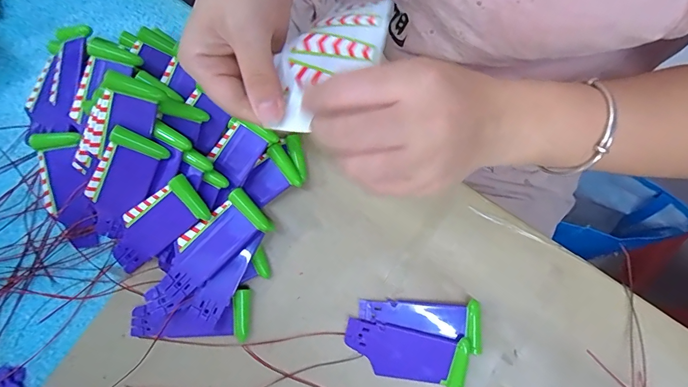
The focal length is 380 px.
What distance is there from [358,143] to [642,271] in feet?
2.944

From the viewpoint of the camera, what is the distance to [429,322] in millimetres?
281

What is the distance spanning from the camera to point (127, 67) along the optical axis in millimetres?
283

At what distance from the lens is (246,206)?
11.10 inches

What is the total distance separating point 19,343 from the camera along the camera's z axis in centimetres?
28.6

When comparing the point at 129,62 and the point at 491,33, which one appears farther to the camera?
the point at 129,62

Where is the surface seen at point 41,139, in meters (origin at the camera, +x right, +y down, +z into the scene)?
(-0.225, -0.040, 0.281)

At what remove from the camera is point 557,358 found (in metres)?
0.283

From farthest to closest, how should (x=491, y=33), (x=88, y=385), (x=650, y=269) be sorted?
(x=650, y=269) → (x=88, y=385) → (x=491, y=33)

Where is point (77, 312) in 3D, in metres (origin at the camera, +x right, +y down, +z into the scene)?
(-0.205, 0.091, 0.290)

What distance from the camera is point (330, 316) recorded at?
290 mm

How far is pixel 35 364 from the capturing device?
0.283m

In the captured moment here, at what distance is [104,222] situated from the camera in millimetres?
288

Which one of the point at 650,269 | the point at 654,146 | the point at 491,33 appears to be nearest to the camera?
the point at 491,33

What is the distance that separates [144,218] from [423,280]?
0.217 meters

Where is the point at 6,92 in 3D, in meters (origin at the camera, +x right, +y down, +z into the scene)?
(-0.284, -0.085, 0.318)

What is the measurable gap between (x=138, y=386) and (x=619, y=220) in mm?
902

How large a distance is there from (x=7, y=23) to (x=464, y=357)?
0.469 m

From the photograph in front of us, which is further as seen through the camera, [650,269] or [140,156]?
[650,269]

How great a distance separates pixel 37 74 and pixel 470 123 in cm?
35.3

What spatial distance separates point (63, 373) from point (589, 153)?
0.396 meters

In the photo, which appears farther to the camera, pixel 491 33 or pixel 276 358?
pixel 276 358

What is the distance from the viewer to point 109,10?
334 mm
